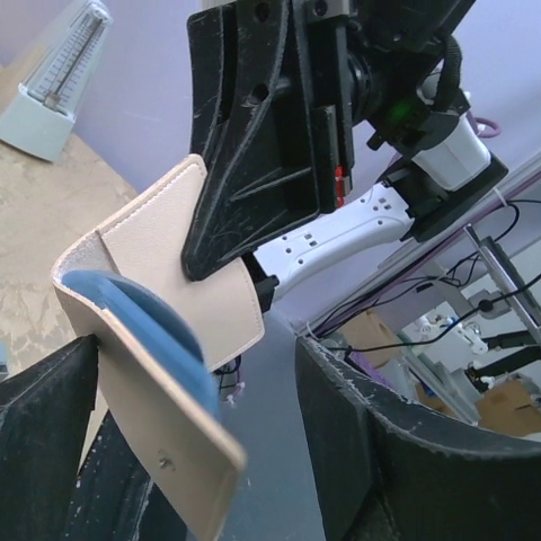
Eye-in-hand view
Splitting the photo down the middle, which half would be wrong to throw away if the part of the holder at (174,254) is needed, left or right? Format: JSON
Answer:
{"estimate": "left"}
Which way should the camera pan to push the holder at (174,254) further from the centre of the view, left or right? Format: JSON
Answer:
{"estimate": "right"}
